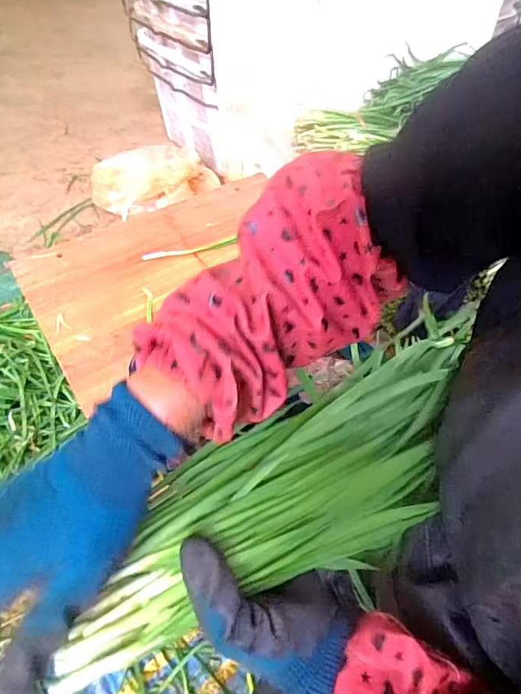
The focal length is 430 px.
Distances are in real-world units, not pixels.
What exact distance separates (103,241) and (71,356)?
257 mm

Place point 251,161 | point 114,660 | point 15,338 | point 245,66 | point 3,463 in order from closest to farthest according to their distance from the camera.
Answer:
point 114,660
point 3,463
point 15,338
point 245,66
point 251,161

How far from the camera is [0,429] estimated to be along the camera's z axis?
76.9cm

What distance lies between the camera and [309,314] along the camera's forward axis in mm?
273

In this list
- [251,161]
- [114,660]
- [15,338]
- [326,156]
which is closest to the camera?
[114,660]

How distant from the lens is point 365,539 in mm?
312

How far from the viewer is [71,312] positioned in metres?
0.655

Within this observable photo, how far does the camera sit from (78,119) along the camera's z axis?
157.0cm

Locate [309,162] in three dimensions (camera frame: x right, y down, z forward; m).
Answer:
(0.033, -0.124, 0.290)

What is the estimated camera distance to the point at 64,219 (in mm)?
1266

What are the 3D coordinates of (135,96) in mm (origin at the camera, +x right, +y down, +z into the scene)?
(-486, -974, 1663)

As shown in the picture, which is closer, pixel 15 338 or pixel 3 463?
pixel 3 463

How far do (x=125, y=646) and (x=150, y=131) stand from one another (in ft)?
5.383

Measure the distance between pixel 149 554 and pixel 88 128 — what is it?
1670 mm

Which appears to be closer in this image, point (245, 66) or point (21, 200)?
point (245, 66)

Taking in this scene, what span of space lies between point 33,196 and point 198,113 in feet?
1.874

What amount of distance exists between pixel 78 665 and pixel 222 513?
10.8 centimetres

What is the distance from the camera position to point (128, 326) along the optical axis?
2.125 ft

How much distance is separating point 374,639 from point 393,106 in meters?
0.989

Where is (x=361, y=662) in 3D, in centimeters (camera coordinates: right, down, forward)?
(5.7, 17.7, 24.7)

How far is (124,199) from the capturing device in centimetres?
122.7

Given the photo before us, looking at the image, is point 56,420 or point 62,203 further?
point 62,203

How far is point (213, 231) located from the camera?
0.796 metres
